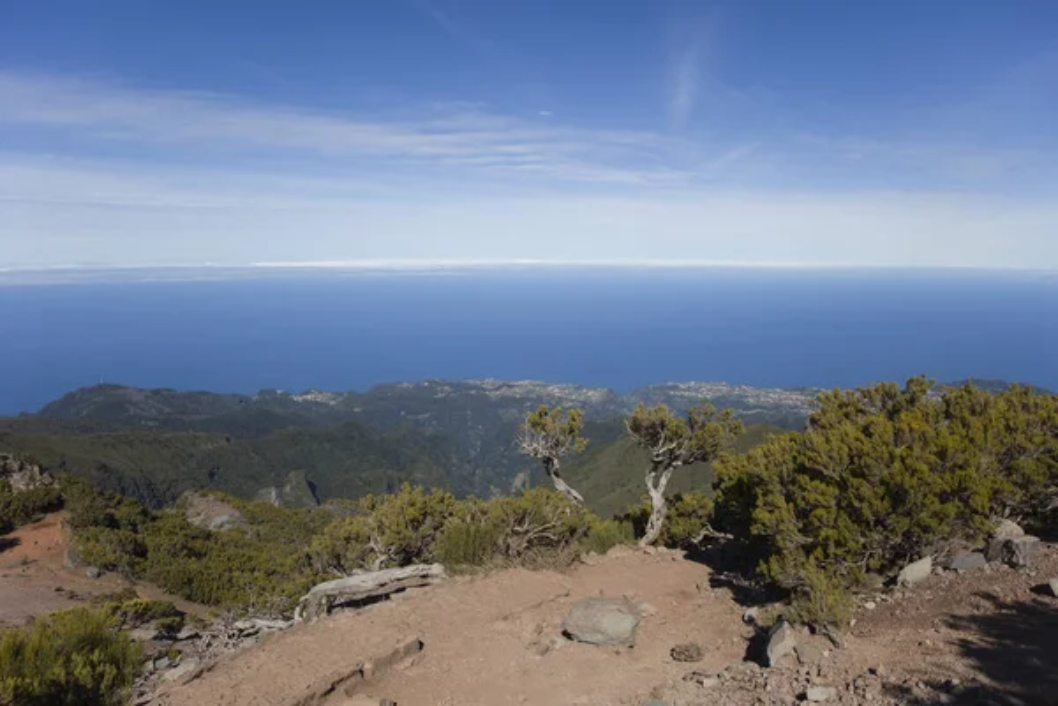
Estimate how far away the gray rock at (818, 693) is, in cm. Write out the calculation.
Endpoints: (804, 693), (837, 693)
Actual span: about 31.1 cm
Span in the image = 837 - 804 = 33 px
Focal length: about 600 px
Depth = focal length * actual span / span in the image = 600 * 31.1 / 33 = 565.5 cm
